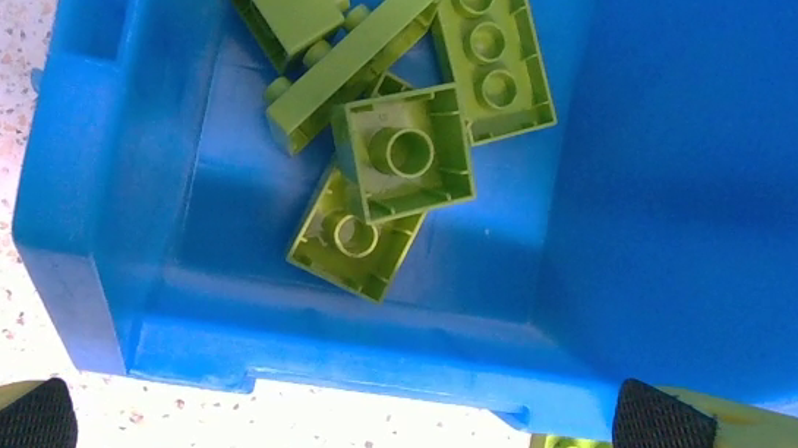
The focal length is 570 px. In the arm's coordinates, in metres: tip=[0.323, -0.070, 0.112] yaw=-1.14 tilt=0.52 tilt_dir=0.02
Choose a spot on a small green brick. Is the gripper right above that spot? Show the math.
Small green brick: pixel (355, 255)
Spot straight below the gripper: (302, 346)
Gap right in the picture ≈ 0.021 m
Gap up in the picture ≈ 0.019 m
Picture right, in the arm's axes = (cos(yaw), sin(yaw)) = (cos(-1.14), sin(-1.14)) = (0.418, -0.909)
Picture up, in the arm's axes = (-sin(yaw), cos(yaw)) = (0.909, 0.418)
Move = gap right × picture right + gap up × picture up = 0.021 × (0.418, -0.909) + 0.019 × (0.909, 0.418) = (0.026, -0.011) m
Target = tip + move = (0.323, -0.070) + (0.026, -0.011) = (0.349, -0.081) m
Length of the move = √(0.026² + (-0.011)²) = 0.028 m
Lined up (within 0.02 m)? 0.028 ≥ 0.02, so no
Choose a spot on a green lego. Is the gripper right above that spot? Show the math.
Green lego: pixel (485, 30)
Spot straight below the gripper: (302, 346)
Gap right in the picture ≈ 0.067 m
Gap up in the picture ≈ 0.093 m
Picture right, in the arm's axes = (cos(yaw), sin(yaw)) = (cos(-1.14), sin(-1.14)) = (0.418, -0.909)
Picture up, in the arm's axes = (-sin(yaw), cos(yaw)) = (0.909, 0.418)
Move = gap right × picture right + gap up × picture up = 0.067 × (0.418, -0.909) + 0.093 × (0.909, 0.418) = (0.113, -0.022) m
Target = tip + move = (0.323, -0.070) + (0.113, -0.022) = (0.436, -0.092) m
Length of the move = √(0.113² + (-0.022)²) = 0.115 m
Lined up (within 0.02 m)? 0.115 ≥ 0.02, so no
